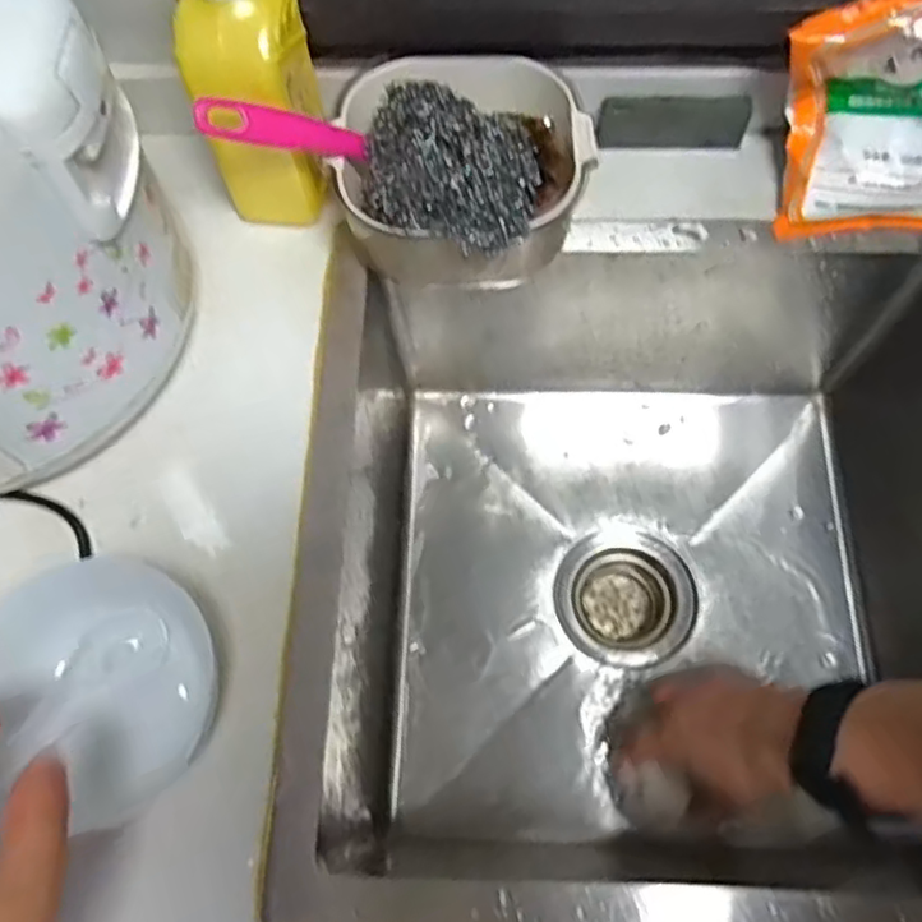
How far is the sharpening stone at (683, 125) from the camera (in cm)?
56.2
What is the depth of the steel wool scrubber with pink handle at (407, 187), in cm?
46.8
